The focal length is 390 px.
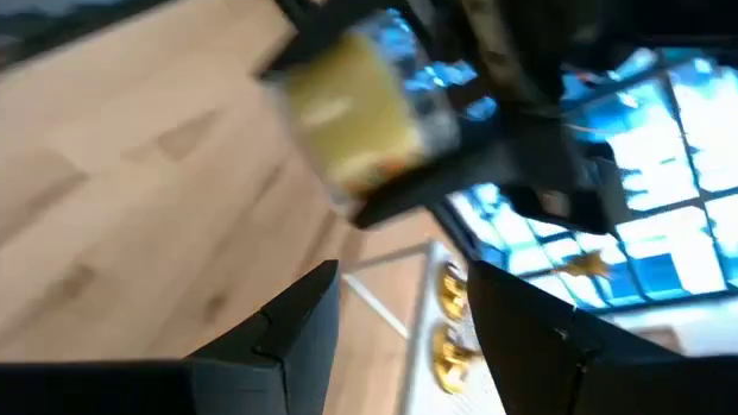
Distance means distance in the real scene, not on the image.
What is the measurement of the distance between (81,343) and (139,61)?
0.28 metres

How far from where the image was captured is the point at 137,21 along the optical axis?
40.9 centimetres

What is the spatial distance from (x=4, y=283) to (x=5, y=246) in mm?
26

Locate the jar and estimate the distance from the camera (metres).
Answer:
(357, 113), 0.112 metres

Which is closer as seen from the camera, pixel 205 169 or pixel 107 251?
pixel 107 251

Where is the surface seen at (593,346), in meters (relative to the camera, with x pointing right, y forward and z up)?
(0.035, 0.059, -0.022)

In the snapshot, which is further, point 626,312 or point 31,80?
point 626,312

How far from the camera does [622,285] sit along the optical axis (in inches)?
183.25

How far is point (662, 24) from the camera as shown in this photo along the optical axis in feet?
0.38

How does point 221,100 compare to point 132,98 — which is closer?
point 132,98

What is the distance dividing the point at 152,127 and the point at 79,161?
79 millimetres

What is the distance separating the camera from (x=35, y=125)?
0.31 meters

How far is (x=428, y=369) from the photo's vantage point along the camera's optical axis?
359 mm

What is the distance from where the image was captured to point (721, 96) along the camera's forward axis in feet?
10.89

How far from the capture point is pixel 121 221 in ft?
1.10

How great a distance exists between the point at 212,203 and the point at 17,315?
7.20 inches

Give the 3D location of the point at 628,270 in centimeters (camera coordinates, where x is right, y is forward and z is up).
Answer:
(311.3, 454.1, -75.7)

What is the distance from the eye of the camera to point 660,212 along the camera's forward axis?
4064mm
